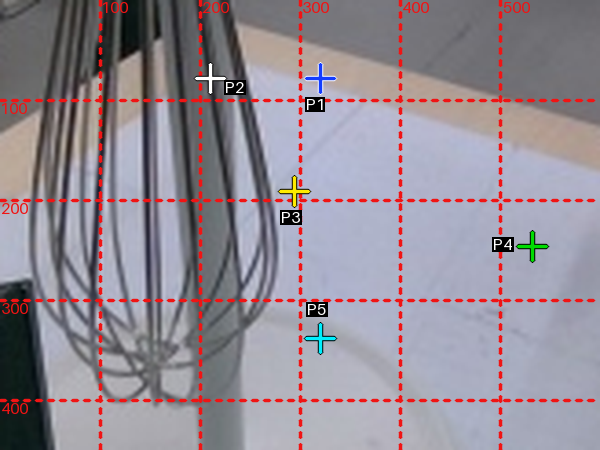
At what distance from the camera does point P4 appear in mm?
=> I'd estimate 497 mm.
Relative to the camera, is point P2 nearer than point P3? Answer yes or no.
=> yes
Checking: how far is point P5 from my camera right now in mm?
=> About 407 mm.
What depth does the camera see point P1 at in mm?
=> Looks like 692 mm.
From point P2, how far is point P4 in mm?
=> I get 332 mm.
